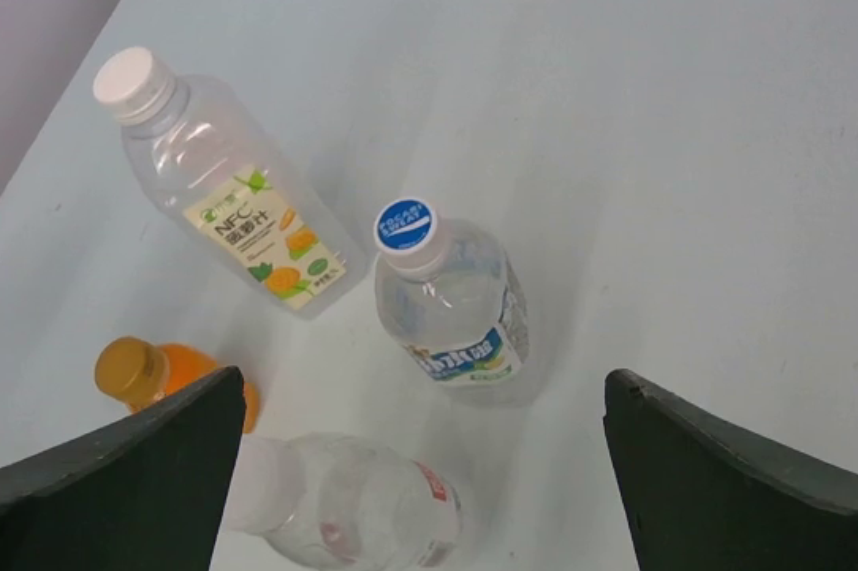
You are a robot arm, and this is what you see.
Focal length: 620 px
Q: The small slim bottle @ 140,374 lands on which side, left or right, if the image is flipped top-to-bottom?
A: Left.
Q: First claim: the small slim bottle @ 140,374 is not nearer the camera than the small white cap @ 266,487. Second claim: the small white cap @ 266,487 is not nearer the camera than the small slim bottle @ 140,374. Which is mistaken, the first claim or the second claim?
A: The second claim.
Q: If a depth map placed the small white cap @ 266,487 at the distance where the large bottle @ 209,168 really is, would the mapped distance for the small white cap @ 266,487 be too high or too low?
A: Too high.
